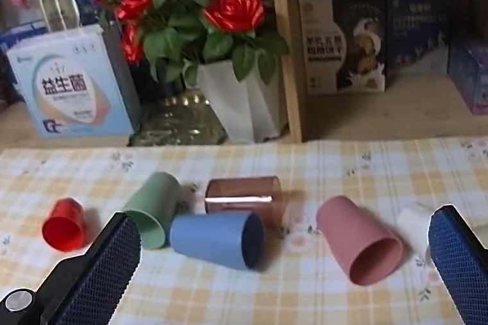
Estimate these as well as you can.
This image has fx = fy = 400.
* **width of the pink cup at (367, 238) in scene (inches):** 2.5
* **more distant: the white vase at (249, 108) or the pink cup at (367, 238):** white vase
